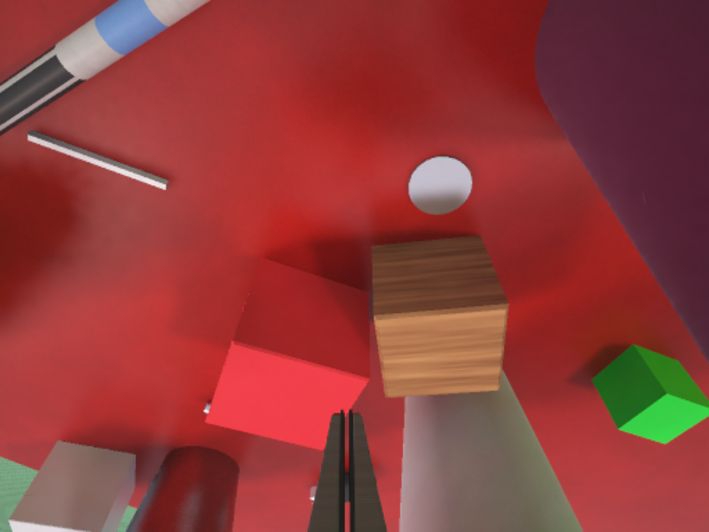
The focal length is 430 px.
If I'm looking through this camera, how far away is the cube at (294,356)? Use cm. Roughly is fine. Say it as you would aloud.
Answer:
fourteen centimetres
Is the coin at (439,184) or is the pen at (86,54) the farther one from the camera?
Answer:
the coin
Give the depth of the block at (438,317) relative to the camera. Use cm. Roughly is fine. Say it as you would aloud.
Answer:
thirteen centimetres
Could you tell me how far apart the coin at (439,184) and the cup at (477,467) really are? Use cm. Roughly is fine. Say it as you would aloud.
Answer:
ten centimetres
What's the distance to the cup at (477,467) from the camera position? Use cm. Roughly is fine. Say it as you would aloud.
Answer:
fifteen centimetres
